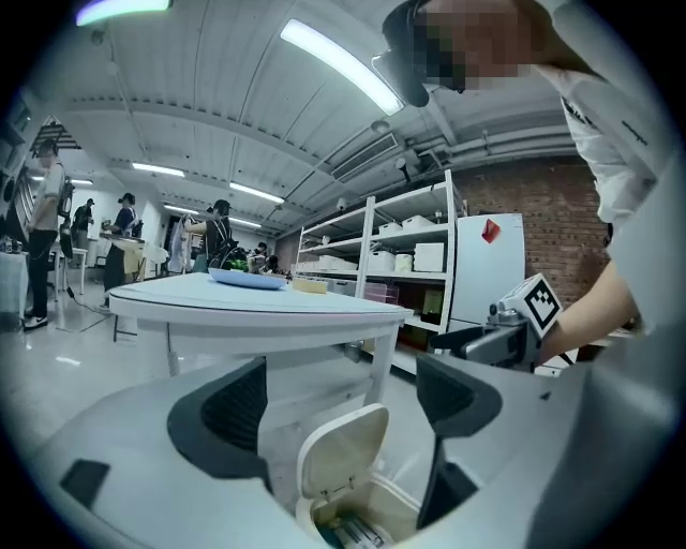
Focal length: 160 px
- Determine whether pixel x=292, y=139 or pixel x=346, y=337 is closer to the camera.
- Pixel x=346, y=337, it seems.
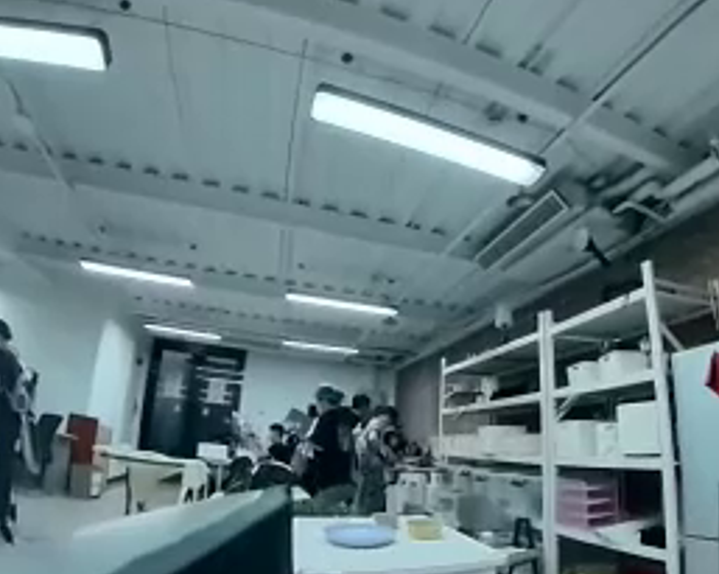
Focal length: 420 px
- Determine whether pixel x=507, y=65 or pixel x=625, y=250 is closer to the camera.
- Pixel x=507, y=65, it seems.
